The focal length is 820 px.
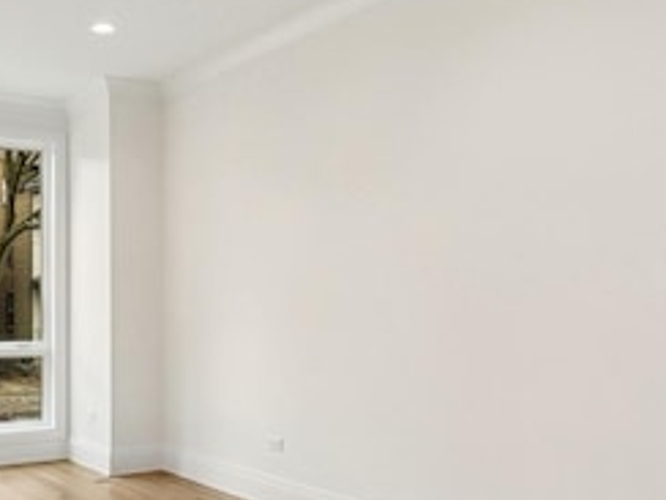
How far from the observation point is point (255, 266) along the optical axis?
205 inches

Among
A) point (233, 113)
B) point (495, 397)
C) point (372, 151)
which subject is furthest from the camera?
point (233, 113)

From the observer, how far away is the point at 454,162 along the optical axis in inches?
161

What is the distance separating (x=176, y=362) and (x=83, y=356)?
2.67 ft

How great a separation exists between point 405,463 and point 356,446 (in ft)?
1.15

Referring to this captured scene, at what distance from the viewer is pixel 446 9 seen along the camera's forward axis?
4176 mm

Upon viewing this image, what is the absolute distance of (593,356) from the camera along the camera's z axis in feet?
11.5

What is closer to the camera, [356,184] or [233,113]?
[356,184]

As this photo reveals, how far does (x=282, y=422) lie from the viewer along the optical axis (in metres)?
4.90

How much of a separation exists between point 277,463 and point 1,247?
2.88m

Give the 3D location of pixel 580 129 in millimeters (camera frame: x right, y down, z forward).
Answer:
(938, -460, 3626)

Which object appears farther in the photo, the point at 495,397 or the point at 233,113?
the point at 233,113

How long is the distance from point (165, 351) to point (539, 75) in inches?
131

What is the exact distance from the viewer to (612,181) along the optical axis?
11.5 feet

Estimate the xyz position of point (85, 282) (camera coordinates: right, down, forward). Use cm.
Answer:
(-192, 25, 610)

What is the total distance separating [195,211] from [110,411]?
1570 mm

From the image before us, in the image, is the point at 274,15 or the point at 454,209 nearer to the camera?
the point at 454,209

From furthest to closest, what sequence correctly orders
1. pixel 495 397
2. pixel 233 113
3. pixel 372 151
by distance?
pixel 233 113, pixel 372 151, pixel 495 397

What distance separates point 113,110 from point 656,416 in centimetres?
412

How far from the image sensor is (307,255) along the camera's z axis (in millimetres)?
4832

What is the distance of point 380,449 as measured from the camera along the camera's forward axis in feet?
14.1

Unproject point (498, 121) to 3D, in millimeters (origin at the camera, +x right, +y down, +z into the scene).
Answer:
(681, -547, 3919)

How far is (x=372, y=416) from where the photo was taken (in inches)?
171
